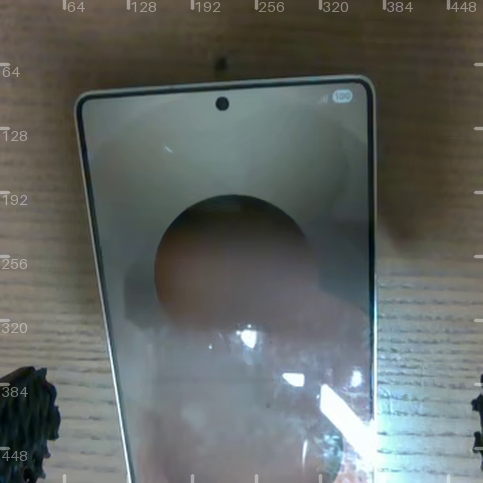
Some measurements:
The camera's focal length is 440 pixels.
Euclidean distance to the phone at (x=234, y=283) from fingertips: 3.7 centimetres
